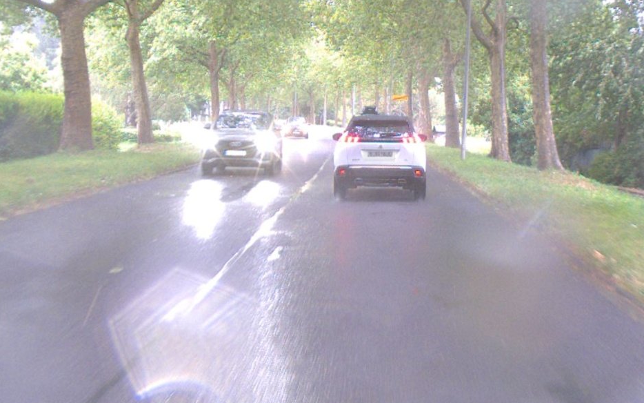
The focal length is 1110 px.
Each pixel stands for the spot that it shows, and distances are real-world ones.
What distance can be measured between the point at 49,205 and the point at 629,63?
92.5 ft

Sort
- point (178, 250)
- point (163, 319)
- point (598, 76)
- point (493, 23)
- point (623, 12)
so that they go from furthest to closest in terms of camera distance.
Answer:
point (598, 76) > point (493, 23) > point (623, 12) > point (178, 250) > point (163, 319)

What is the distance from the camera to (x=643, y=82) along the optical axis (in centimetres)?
4117

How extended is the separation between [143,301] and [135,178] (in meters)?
16.0

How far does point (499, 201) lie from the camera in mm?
19964

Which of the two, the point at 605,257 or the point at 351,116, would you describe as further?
the point at 351,116

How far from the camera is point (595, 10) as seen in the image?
122 feet

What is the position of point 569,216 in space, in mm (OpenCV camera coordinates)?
(3496, 205, 15540)

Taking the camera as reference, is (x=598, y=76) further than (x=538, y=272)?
Yes

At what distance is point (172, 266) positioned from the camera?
37.3 ft

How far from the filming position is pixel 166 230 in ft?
46.9

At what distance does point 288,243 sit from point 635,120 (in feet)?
108

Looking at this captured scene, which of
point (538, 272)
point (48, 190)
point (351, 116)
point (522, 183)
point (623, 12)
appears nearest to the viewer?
point (538, 272)

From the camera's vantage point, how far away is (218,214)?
55.4 ft

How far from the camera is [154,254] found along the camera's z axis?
12.1 m

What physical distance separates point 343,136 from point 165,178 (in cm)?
669

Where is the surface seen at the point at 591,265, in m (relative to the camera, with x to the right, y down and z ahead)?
(2.75, 0.63, 11.27)

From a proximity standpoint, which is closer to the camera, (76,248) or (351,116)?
(76,248)

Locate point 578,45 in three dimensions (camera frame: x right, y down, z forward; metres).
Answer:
(9.72, -5.61, 41.31)

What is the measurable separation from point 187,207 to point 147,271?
7.26 metres

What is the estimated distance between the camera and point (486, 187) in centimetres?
2336

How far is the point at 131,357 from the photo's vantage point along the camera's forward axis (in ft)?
23.2

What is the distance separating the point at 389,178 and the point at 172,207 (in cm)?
432
